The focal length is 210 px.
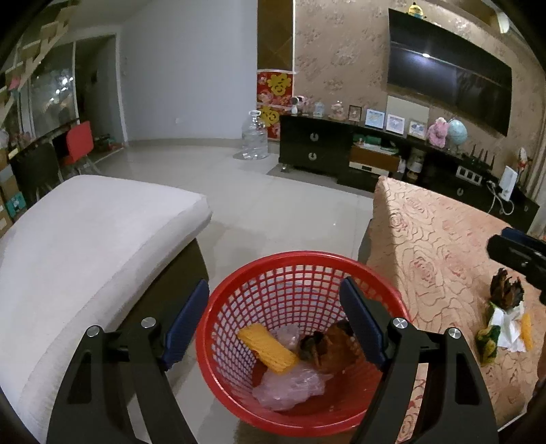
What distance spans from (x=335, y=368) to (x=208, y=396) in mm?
452

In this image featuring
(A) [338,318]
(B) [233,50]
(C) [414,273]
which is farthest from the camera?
(B) [233,50]

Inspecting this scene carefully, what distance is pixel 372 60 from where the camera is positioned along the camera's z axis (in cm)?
113.9

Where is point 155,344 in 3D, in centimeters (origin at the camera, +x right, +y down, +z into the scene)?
(-4.4, 4.4, 6.1)

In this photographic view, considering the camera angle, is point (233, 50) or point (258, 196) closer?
point (258, 196)

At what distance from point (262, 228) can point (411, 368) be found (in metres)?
0.999

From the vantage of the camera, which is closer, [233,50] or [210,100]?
[233,50]

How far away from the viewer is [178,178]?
153.9 centimetres

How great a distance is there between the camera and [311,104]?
1.313 m

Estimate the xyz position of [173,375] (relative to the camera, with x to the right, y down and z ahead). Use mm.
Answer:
(-299, 441, 465)

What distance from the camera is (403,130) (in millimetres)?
1096

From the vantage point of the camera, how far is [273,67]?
144.8cm

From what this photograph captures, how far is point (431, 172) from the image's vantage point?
3.637ft

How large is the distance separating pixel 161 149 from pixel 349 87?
85.97 inches

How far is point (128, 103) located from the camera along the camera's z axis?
2.216 meters

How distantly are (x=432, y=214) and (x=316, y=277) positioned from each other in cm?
42.9

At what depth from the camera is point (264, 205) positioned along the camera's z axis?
120.6 cm
